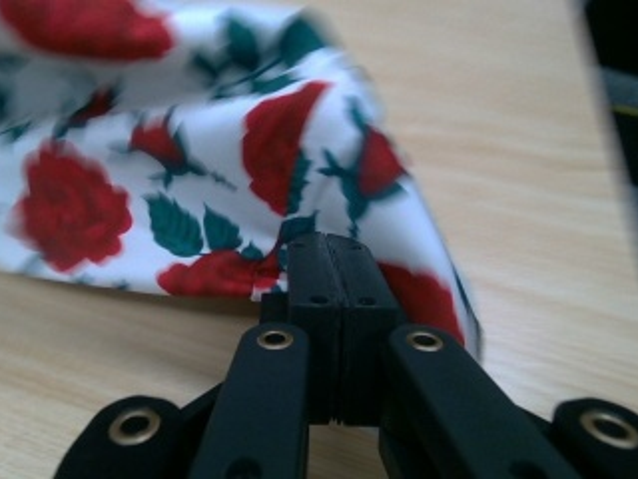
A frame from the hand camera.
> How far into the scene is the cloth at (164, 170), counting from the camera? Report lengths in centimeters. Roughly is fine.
15 cm
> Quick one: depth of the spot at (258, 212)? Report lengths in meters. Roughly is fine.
0.14 m
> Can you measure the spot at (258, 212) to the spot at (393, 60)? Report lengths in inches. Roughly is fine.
5 in
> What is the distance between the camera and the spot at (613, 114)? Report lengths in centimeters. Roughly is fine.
127 cm
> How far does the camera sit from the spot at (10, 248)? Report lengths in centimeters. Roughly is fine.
13 cm
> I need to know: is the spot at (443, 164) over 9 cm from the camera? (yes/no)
yes
